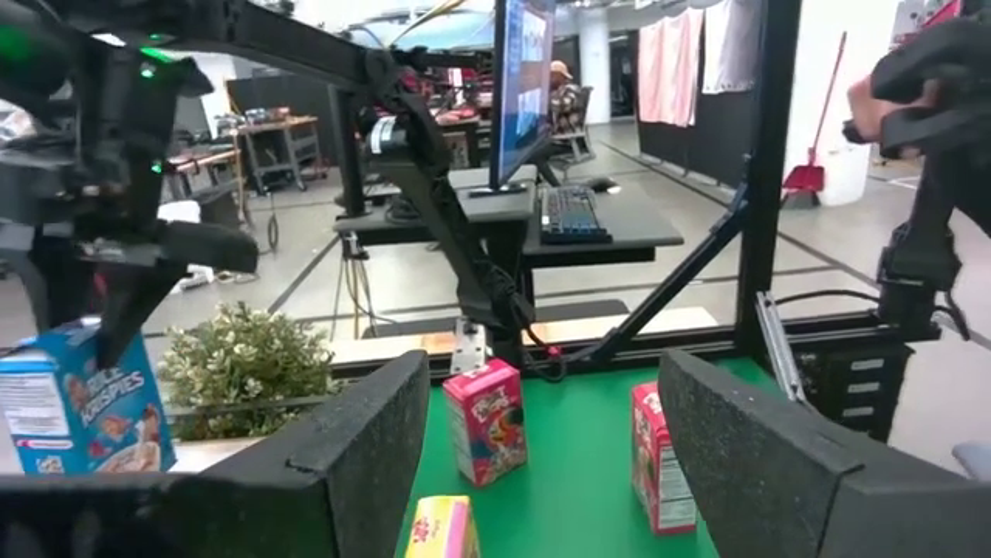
The distance from the fingertips to the blue cereal box @ 84,416 is 0.346 m.
To center the yellow box @ 442,533 on the tool axis, the gripper moves 0.051 m to the left and 0.223 m down.
Depth-wise, along the approach, the yellow box @ 442,533 lies in front of the fingers by 0.167 m.
